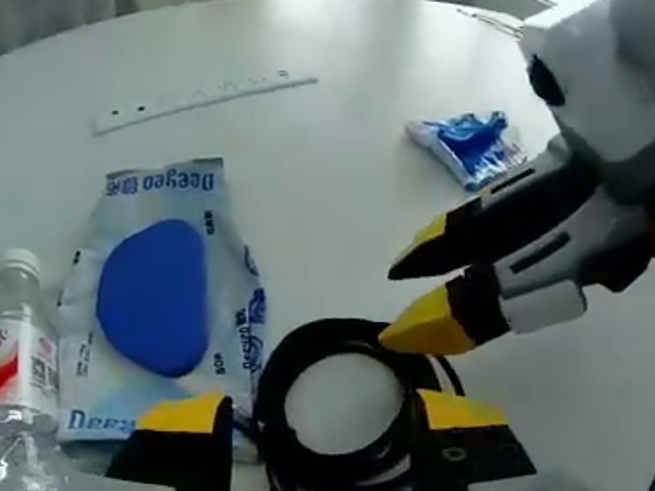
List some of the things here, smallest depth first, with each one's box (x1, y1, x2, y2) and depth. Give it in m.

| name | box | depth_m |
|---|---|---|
| blue white plastic packet | [56, 158, 266, 442] | 0.162 |
| blue oval case | [97, 220, 210, 378] | 0.207 |
| blue white plastic packet | [405, 111, 526, 192] | 0.369 |
| white power strip | [93, 70, 317, 136] | 0.373 |

